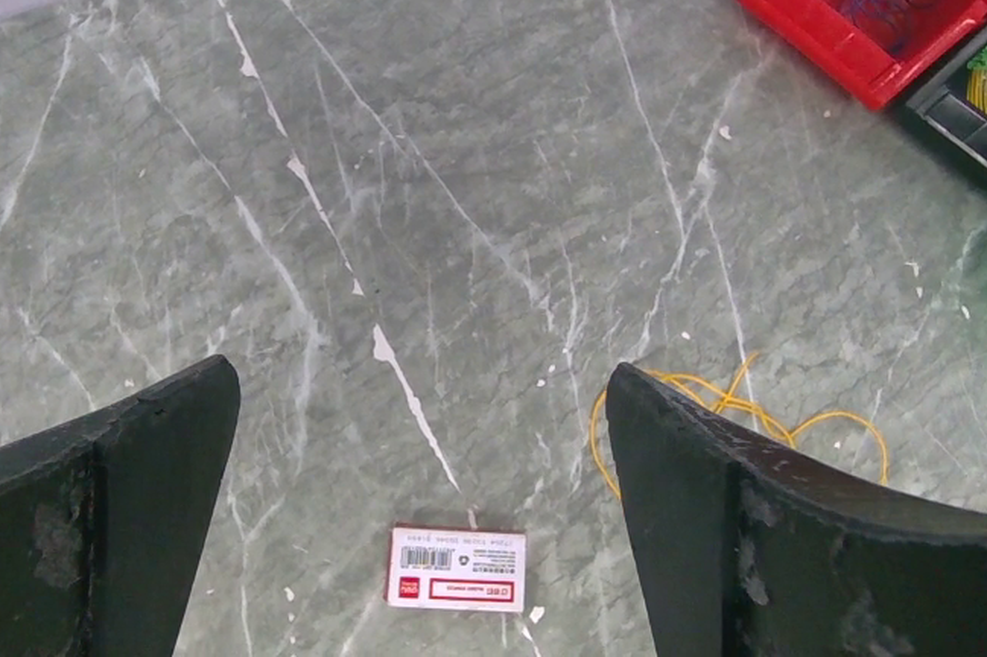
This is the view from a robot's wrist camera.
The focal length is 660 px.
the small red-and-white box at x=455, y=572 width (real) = 4 cm.
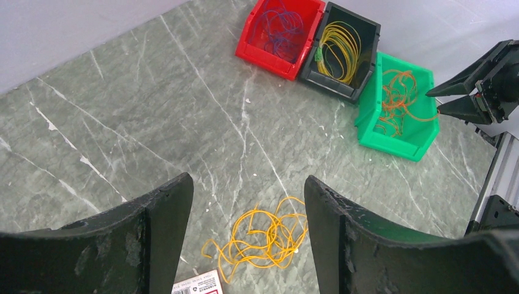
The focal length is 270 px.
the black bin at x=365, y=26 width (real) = 12 cm.
